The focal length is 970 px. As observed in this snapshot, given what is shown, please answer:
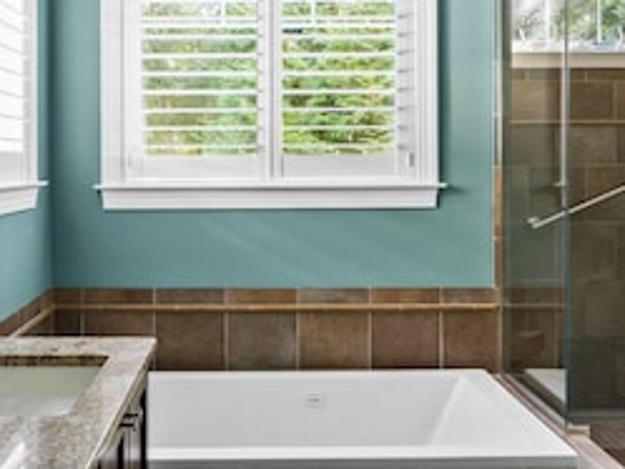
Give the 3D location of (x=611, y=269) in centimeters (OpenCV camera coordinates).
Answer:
(99, 11, 332)

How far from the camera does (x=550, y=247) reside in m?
3.35

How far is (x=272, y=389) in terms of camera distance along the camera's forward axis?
352 cm

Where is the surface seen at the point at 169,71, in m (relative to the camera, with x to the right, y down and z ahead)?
(-0.53, -0.60, 3.53)

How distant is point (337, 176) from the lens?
11.8 feet

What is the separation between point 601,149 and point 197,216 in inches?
56.5

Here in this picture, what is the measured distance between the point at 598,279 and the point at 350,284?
0.88 meters

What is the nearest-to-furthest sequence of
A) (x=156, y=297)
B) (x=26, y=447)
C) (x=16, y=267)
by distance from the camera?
1. (x=26, y=447)
2. (x=16, y=267)
3. (x=156, y=297)

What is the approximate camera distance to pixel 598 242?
3.30 meters

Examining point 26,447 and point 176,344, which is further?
point 176,344

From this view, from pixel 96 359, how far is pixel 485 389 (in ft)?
5.25

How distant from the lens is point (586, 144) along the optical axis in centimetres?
325

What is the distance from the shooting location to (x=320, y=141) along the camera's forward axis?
358 cm

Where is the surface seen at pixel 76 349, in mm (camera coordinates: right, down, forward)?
(-557, 270, 2282)

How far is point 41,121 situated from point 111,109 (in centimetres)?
27

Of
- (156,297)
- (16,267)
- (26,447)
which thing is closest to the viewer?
(26,447)

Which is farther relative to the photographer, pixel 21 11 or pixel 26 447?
pixel 21 11

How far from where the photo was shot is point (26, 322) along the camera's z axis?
10.4 feet

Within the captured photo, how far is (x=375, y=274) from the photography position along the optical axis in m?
3.64

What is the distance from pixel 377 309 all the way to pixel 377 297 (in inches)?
1.8

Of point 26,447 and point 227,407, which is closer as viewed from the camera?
point 26,447

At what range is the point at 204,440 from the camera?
136 inches

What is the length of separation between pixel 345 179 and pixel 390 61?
1.53 feet
